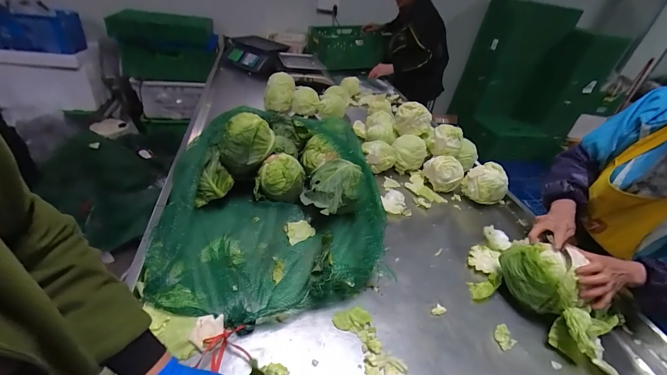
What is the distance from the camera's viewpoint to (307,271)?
67.9 cm

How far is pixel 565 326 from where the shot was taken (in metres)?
0.597

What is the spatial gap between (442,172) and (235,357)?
2.513ft

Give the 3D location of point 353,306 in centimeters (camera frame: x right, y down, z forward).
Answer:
(4.3, 25.5, 64.3)

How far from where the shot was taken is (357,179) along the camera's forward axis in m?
0.796

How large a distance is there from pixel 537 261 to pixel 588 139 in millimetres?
397

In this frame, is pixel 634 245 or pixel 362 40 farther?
pixel 362 40

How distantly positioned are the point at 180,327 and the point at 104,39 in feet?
7.825

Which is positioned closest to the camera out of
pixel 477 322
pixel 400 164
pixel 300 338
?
pixel 300 338

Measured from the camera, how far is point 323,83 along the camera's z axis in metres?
1.625

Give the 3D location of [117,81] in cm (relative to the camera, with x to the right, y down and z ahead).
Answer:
(-157.8, -77.7, 219.1)

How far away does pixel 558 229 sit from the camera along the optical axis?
67.3 cm

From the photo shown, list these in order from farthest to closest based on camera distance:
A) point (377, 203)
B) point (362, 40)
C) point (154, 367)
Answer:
point (362, 40)
point (377, 203)
point (154, 367)

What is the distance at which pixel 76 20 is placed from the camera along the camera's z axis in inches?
81.30

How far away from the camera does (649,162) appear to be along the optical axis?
661 mm

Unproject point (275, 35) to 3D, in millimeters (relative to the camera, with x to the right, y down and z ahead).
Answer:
(-464, -1212, 2393)

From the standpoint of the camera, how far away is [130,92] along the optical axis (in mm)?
2154

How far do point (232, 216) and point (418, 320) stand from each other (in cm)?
52.5

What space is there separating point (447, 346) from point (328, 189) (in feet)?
1.430

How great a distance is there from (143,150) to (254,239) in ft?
5.733

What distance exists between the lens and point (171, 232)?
63.9 centimetres

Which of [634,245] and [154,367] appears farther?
[634,245]

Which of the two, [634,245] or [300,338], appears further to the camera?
[634,245]
